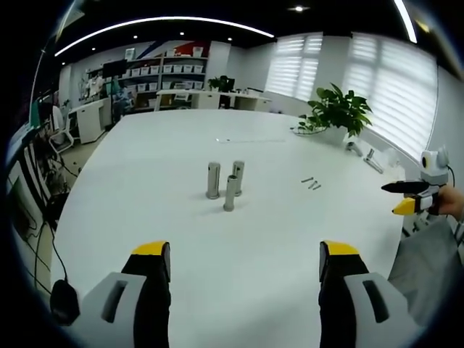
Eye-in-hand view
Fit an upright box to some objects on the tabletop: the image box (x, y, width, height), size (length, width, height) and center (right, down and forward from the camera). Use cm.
1. metal cylinder: [223, 175, 14, 37]; [1.6, 1.4, 6.0]; [-0.3, 3.4, 24.1] cm

